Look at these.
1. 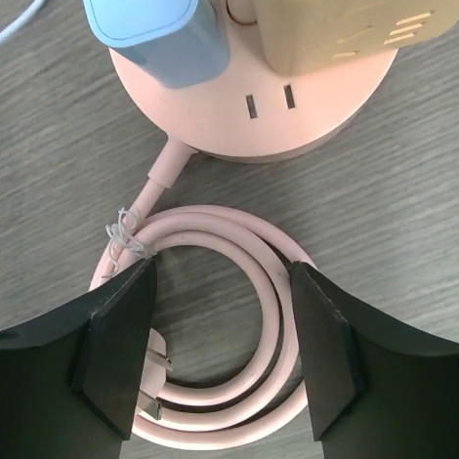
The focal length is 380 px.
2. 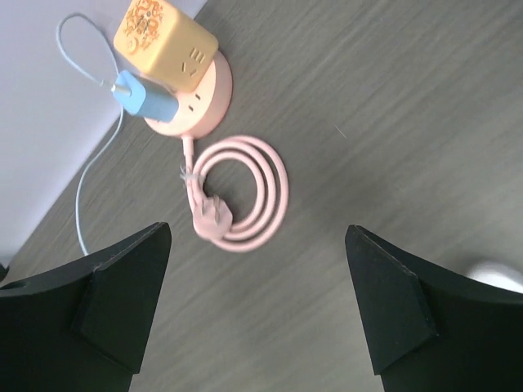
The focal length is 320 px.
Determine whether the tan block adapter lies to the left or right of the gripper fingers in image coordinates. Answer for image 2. left
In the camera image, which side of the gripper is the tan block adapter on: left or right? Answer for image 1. right
